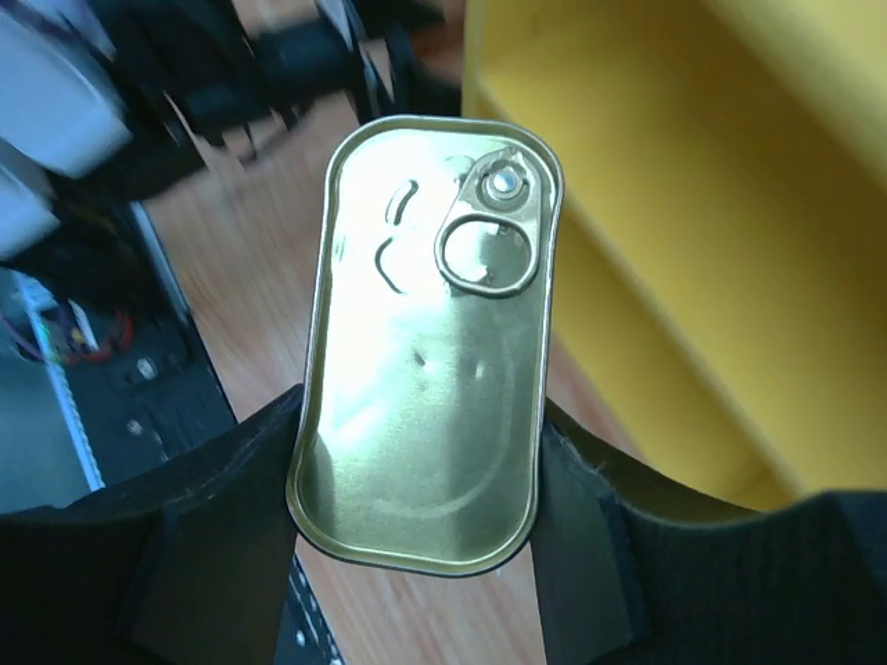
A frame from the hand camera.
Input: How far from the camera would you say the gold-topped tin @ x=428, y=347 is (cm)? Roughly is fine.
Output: Seen from the camera, the gold-topped tin @ x=428, y=347 lies at a depth of 12 centimetres.
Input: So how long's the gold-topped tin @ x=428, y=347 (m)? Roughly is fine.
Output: The longest measurement of the gold-topped tin @ x=428, y=347 is around 0.10 metres.
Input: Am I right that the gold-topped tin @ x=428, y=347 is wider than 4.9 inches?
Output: No.
